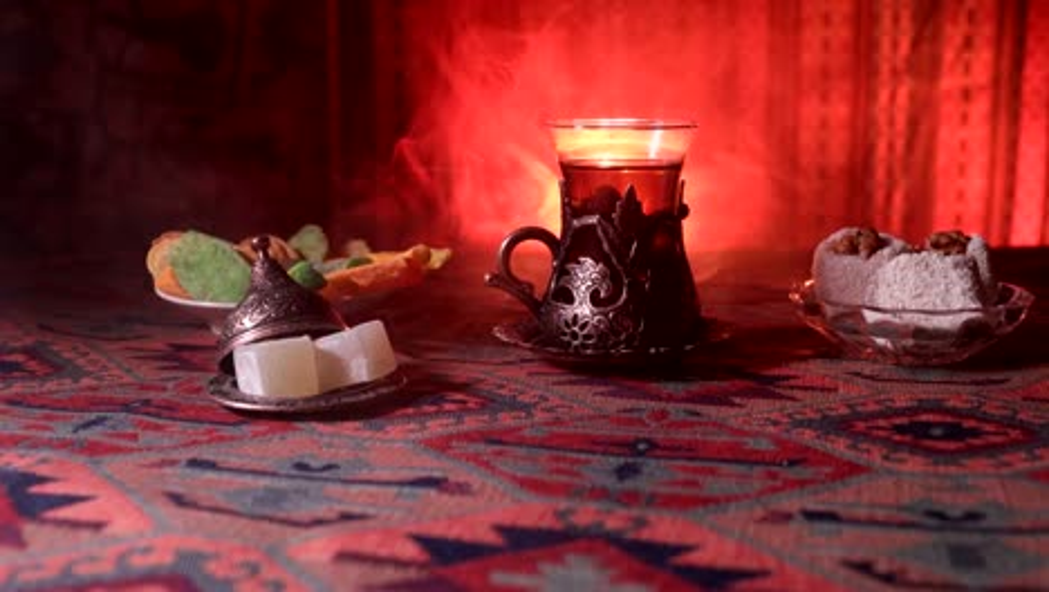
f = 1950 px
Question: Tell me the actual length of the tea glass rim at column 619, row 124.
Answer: 6.1cm

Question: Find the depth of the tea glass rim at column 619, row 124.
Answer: 79.8cm

